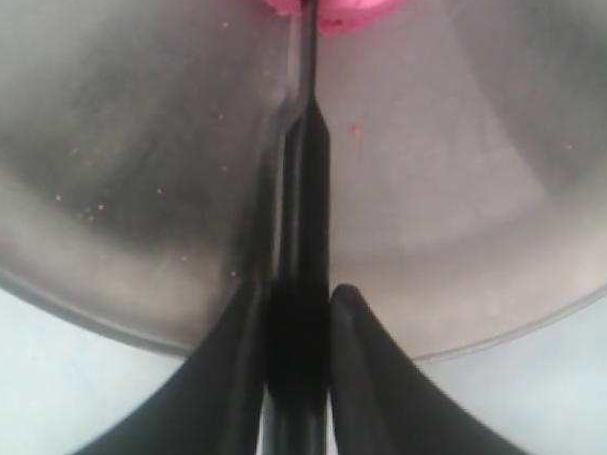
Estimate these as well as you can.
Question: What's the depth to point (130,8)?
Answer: I'd say 4.5 inches.

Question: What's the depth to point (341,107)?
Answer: I'd say 5.0 inches.

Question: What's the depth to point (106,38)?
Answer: I'd say 4.5 inches.

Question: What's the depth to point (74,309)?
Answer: I'd say 4.5 inches.

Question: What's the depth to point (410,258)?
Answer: I'd say 5.3 inches.

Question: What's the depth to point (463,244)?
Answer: I'd say 5.3 inches.

